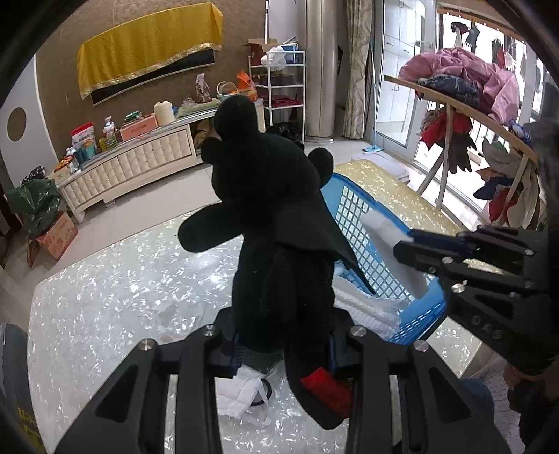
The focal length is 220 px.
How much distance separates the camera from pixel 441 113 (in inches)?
20.29

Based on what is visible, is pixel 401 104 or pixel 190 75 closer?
pixel 190 75

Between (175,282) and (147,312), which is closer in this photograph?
(147,312)

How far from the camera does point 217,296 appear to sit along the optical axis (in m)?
0.33

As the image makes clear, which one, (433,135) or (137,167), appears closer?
(433,135)

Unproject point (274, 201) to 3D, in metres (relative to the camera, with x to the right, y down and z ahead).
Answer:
(-0.004, -0.016, 0.108)

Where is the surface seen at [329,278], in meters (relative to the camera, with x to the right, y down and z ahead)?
(0.021, 0.020, 0.094)

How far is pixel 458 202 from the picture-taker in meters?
1.24

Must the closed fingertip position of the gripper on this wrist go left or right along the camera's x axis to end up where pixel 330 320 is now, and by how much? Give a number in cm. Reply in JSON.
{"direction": "right", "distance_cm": 2.1}

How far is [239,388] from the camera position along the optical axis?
0.20 metres

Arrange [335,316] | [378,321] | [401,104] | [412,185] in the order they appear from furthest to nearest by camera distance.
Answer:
[401,104] > [412,185] > [378,321] > [335,316]

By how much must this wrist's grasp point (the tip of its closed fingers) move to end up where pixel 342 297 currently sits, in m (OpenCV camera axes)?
(0.075, 0.044, 0.118)

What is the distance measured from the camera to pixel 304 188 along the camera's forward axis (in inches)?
4.30

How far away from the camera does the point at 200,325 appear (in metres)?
0.29

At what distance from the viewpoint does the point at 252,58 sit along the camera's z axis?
4.241 ft

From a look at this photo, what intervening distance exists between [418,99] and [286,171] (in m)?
1.84

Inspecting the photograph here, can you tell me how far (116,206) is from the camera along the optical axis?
4.021 ft

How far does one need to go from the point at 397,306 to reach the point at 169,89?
1850 mm

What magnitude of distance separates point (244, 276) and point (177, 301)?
29.5cm

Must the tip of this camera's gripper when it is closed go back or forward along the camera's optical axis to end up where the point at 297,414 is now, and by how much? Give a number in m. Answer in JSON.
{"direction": "forward", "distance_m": 0.069}

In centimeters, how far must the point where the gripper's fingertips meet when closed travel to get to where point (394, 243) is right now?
10.1

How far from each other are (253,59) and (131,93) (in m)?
1.00

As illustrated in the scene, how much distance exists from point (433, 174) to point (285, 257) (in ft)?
3.03

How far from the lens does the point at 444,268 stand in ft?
0.34

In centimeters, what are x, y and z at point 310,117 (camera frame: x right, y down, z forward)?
(24.9, -100.5, 165.7)

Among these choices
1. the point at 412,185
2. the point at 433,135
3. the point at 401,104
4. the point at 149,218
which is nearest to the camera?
the point at 433,135

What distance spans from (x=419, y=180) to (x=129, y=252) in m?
1.83
